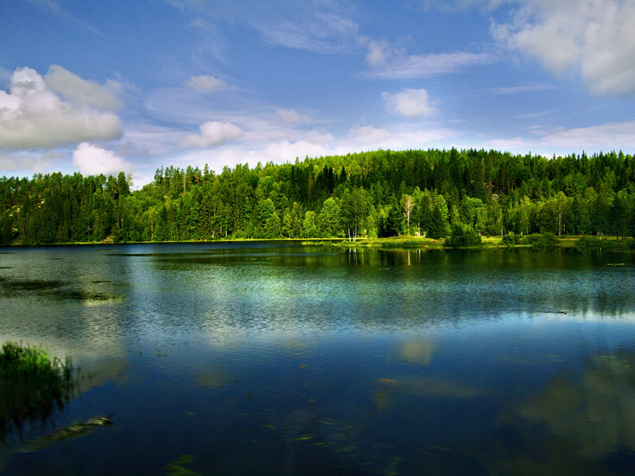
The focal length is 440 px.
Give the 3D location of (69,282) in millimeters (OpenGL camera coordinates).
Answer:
(-27664, -5000, -49433)

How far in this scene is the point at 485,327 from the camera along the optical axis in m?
24.7

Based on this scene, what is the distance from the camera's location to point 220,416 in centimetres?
1349

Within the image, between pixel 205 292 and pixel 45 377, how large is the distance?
2410cm

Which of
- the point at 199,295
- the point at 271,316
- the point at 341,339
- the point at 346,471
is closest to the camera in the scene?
the point at 346,471

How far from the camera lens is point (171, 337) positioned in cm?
2304

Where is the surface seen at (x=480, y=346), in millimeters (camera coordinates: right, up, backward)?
(7725, -5138, -20860)

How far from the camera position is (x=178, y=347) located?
21.1m

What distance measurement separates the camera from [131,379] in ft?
55.1

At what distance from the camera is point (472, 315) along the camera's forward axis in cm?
2799

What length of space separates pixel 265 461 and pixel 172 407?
15.7 ft

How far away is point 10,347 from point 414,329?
18823 mm

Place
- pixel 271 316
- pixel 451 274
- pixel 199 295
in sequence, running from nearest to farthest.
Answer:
pixel 271 316 < pixel 199 295 < pixel 451 274

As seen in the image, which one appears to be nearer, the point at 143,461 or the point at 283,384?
the point at 143,461

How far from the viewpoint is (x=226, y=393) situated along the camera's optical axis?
15.3 metres

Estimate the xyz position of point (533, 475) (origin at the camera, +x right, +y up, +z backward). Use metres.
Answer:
(5.01, -5.53, -10.23)

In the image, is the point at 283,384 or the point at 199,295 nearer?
the point at 283,384

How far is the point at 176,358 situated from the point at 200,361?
1.28 metres

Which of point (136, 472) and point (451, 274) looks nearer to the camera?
point (136, 472)

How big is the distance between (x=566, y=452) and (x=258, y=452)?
25.8 ft

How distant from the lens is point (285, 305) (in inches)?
1273

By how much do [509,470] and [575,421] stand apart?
3.94m

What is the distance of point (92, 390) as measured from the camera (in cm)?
1560
